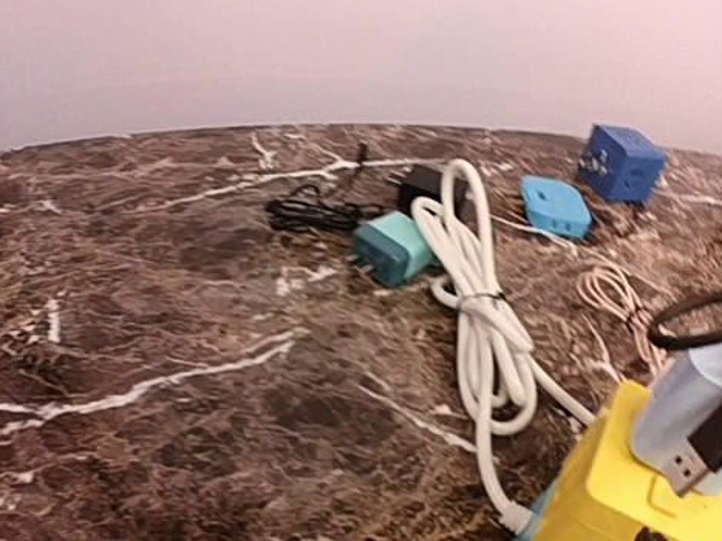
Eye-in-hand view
- If you stretched a string from the point at (19, 260) straight to the point at (362, 384), how long would it be? Measure in mm.
= 259
- Between the point at (194, 118) and the point at (518, 462), which is at greater depth?
= point at (194, 118)
- Tell me which of the point at (190, 187) and the point at (362, 384) is more distant from the lens.
= point at (190, 187)
- Estimate depth: the point at (19, 260). Measure in mm.
= 327
- Along the viewing direction, how far away is the point at (291, 166)? Measure in mm.
= 452
- Where along the depth axis is the point at (681, 44), counting from the camera? Measure in mm.
= 589
- how far between the point at (194, 118) and the point at (681, 44)
Measure in mm.
= 626
